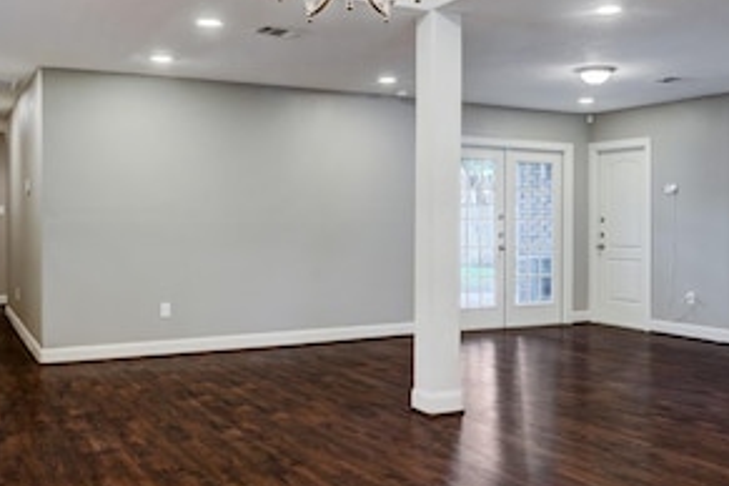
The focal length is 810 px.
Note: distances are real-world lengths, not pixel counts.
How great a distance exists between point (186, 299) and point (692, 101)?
540 cm

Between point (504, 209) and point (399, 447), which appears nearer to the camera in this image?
point (399, 447)

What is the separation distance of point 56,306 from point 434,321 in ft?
11.8

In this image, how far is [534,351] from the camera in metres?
7.29

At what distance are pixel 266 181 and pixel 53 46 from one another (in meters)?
2.28

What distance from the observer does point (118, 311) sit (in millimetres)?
7086

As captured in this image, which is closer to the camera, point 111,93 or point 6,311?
point 111,93

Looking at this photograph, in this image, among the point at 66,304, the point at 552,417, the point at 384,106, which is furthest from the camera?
the point at 384,106

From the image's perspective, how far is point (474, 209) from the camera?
344 inches

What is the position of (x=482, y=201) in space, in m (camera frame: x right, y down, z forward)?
(1.29, -0.45, 8.78)

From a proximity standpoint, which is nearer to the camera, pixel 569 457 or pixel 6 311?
pixel 569 457

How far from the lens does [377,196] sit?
26.9 feet

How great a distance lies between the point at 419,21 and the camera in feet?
16.6

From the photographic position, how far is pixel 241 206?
7.56 metres

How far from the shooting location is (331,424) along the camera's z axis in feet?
15.6

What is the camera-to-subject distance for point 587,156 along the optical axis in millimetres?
9397

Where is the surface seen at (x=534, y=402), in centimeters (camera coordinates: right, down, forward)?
(112, 104, 527)

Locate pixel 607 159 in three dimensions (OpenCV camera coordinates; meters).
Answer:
(2.81, -0.97, 9.22)

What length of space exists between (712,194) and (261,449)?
5.64m

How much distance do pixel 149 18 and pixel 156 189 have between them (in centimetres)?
229

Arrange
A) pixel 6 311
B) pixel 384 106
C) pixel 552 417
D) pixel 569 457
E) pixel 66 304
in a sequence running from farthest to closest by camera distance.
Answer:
pixel 6 311, pixel 384 106, pixel 66 304, pixel 552 417, pixel 569 457

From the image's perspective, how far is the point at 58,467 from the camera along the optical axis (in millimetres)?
4007

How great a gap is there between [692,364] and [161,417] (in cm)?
428
